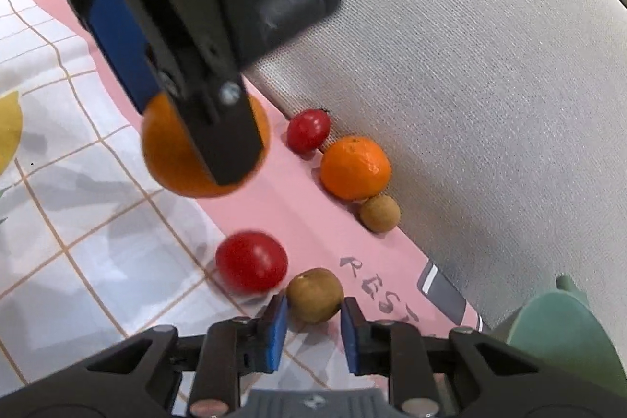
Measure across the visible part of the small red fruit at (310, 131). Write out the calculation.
True span ≈ 3.1 cm
Opposite edges: (287, 131), (329, 131)
Span in the image = 329 − 287 = 42 px
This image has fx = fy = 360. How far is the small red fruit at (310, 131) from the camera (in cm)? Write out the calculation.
Depth = focal length × true span / span in the image = 360 × 3.1 / 42 = 26.6 cm
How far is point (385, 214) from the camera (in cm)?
24.3
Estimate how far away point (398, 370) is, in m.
0.07
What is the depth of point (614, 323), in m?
0.21
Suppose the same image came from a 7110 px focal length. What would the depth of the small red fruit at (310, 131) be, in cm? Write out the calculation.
Depth = focal length × true span / span in the image = 7110 × 3.1 / 42 = 524.8 cm
